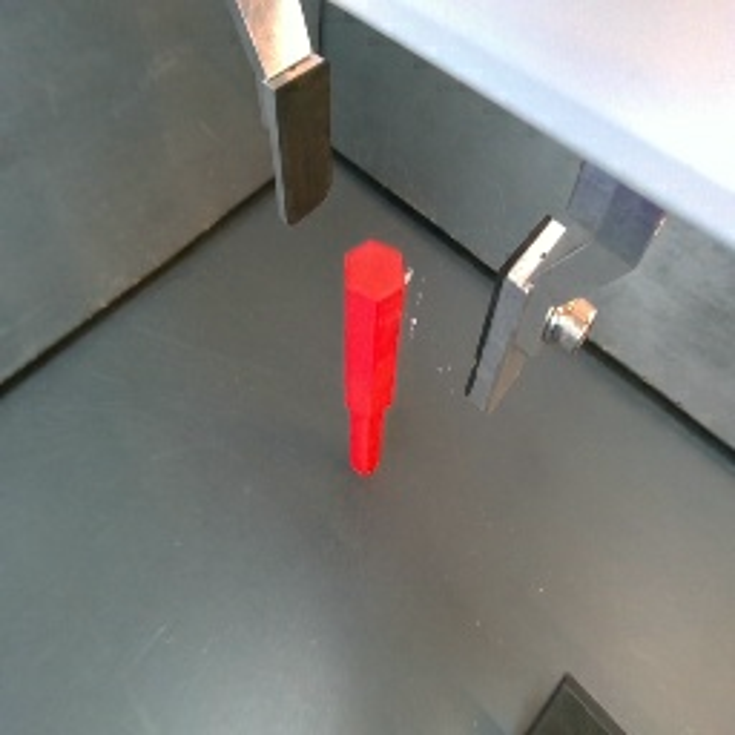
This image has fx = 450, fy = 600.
Q1. Pixel (41,478) and pixel (188,297): which is further from the camera?
A1. Pixel (188,297)

Q2. What's the camera depth reading for pixel (412,325)?
A2. 274 millimetres

Q3. Guess how far pixel (78,185) is from the lens.
A3. 255 millimetres

